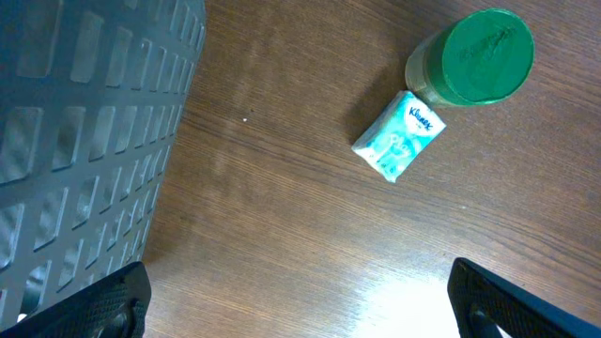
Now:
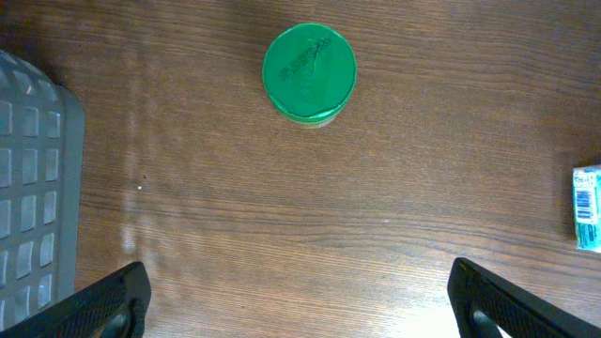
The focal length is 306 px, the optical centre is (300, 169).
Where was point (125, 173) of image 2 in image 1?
[233, 101]
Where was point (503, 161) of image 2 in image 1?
[582, 181]
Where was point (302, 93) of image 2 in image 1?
[473, 78]
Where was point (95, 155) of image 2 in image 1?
[207, 75]
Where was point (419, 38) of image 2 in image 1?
[553, 47]
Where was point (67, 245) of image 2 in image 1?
[165, 158]
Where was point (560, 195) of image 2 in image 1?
out of view
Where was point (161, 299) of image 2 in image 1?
[239, 229]
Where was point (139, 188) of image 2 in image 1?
[244, 120]
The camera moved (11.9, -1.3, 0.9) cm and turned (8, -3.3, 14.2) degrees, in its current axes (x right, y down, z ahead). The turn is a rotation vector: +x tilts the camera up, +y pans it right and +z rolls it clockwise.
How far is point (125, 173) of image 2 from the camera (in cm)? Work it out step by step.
Match in image 1: (233, 101)
Lens distortion: small
Corrected for the turn = (233, 101) rotated by (-8, 3.3, -14.2) degrees = (243, 161)
Parallax in x = 243 - 125 = 118 px
Pixels from centre = 243 - 300 = -57 px
Depth = (focal length * move right - pixels from centre * move ahead) / parallax = (306 * 11.9 - (-57) * 0.9) / 118 = (3641.4 - (-51.3)) / 118 = 3692.7 / 118 = 31.3 cm
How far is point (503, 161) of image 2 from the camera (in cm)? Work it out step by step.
Match in image 1: (582, 181)
Lens distortion: small
Corrected for the turn = (582, 181) rotated by (-8, 3.3, -14.2) degrees = (615, 149)
Parallax in x = 615 - 503 = 112 px
Pixels from centre = 615 - 300 = 315 px
Depth = (focal length * move right - pixels from centre * move ahead) / parallax = (306 * 11.9 - 315 * 0.9) / 112 = (3641.4 - 283.5) / 112 = 3357.9 / 112 = 30.0 cm
